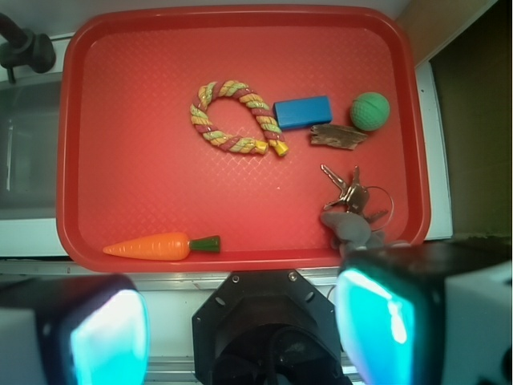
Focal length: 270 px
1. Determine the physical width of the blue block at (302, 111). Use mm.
~31 millimetres
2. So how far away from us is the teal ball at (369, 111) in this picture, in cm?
~27.5 centimetres
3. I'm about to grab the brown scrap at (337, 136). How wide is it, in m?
~0.024 metres
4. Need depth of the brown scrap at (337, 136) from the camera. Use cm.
~28.9 centimetres
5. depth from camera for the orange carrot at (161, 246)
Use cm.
~26.5 centimetres
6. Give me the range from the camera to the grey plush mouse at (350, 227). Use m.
~0.253 metres
